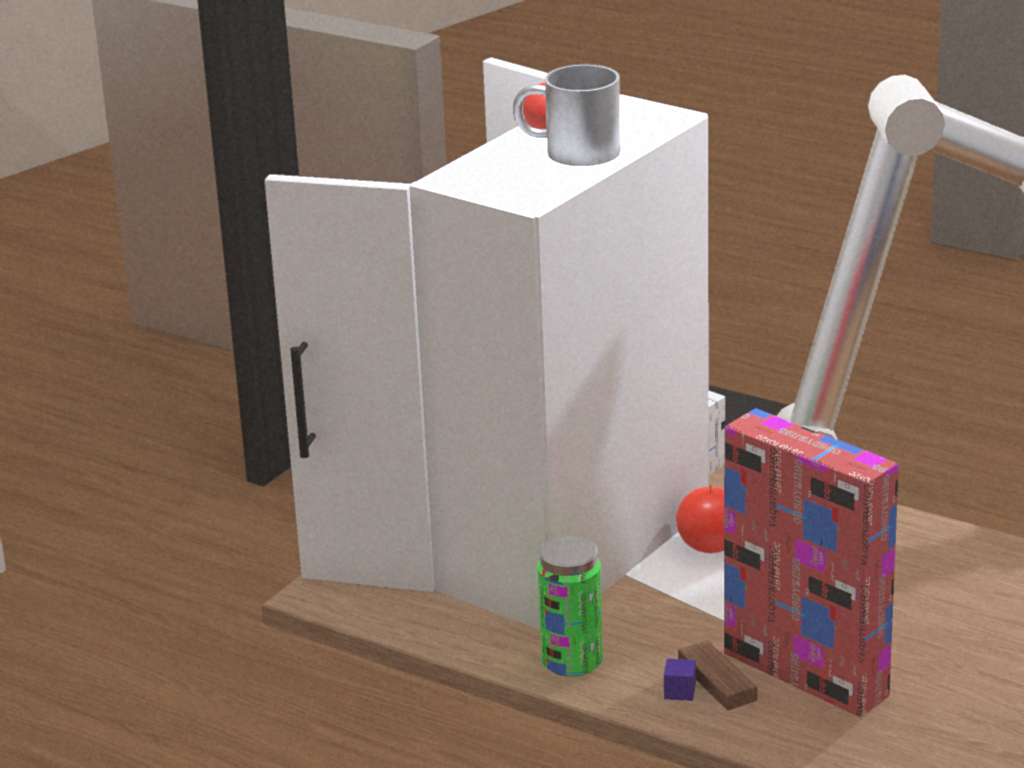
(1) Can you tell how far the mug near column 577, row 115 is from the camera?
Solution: ~260cm.
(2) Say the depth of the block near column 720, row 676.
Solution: ~263cm.
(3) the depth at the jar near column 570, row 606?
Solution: ~263cm.
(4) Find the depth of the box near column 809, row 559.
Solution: ~255cm.
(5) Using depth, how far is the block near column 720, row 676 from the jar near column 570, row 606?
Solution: ~18cm.
